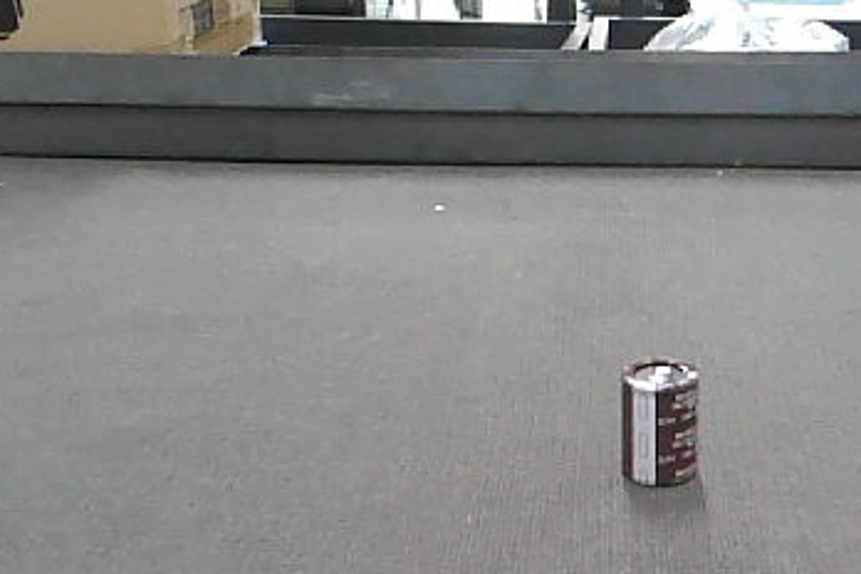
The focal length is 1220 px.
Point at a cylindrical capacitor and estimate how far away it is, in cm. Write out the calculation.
Location: (659, 387)
Endpoints: (659, 359), (659, 486)
Apparent size = 486 - 359 = 127 px
Physical size ≈ 4.8 cm
Distance = focal length × physical size / apparent size = 1220 × 4.8 / 127 = 46.1 cm
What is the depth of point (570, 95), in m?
0.88
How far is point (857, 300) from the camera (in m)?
0.65
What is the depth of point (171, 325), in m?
0.62
